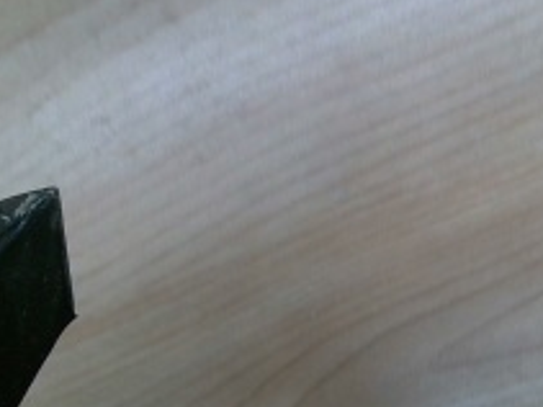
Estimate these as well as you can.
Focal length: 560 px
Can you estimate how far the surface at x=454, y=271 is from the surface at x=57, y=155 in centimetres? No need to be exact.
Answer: approx. 11 centimetres
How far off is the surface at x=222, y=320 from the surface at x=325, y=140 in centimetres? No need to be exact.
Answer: approx. 5 centimetres
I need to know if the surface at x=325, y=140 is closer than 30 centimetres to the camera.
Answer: yes
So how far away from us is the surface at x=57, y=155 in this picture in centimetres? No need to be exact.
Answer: approx. 15 centimetres
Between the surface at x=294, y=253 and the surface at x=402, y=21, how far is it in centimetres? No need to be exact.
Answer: approx. 6 centimetres
